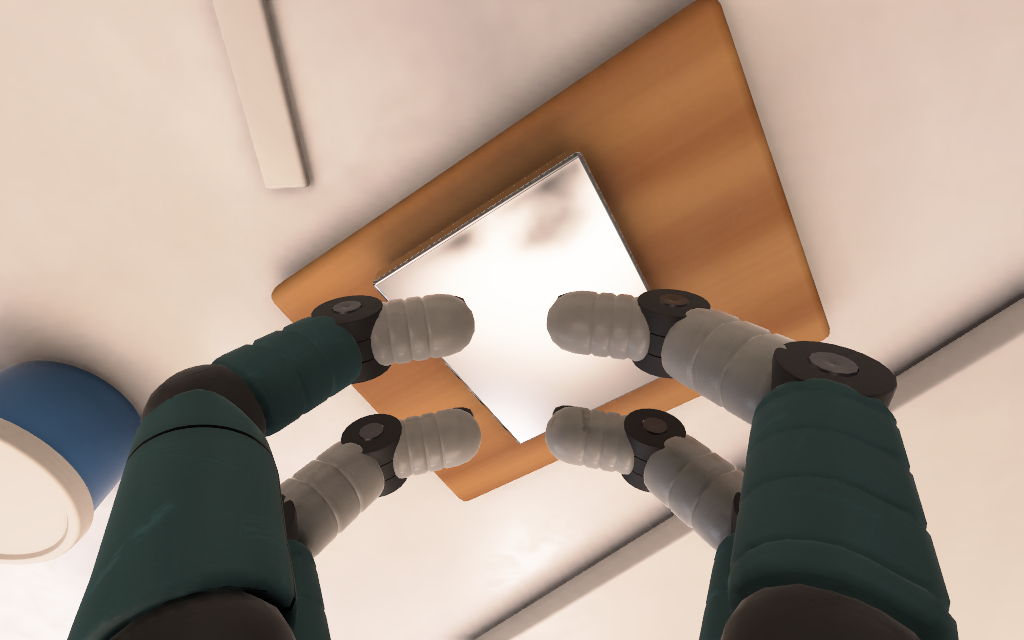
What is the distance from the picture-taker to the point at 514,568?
33.0cm

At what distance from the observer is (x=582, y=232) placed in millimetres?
176

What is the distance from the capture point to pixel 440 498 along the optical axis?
297 mm

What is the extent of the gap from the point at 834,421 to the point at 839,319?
221 mm

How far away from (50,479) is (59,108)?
17.1 centimetres

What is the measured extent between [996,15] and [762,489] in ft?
0.82

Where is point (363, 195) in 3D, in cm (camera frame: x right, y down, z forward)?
(-7.1, -5.9, 20.7)

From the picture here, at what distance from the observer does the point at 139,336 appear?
242mm

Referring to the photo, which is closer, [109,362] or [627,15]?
[627,15]

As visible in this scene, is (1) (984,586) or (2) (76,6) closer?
(2) (76,6)

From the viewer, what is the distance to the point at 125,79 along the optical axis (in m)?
0.19

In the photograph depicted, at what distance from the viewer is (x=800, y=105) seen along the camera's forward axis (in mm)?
190

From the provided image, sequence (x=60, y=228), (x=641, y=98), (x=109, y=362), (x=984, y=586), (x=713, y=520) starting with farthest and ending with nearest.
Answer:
(x=984, y=586) → (x=109, y=362) → (x=60, y=228) → (x=641, y=98) → (x=713, y=520)

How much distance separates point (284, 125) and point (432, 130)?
6.3 cm

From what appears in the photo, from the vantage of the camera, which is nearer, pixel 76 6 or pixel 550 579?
pixel 76 6

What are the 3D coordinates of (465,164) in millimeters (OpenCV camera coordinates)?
(-20, -66, 184)

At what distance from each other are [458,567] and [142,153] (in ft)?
1.06

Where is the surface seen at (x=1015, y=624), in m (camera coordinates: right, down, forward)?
(0.375, 0.227, 0.323)

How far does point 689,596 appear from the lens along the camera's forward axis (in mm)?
309

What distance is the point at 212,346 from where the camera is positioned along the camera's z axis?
9.63 inches

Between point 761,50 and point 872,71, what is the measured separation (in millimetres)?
49

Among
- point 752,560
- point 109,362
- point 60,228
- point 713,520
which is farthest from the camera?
point 109,362

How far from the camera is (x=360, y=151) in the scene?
0.20 metres
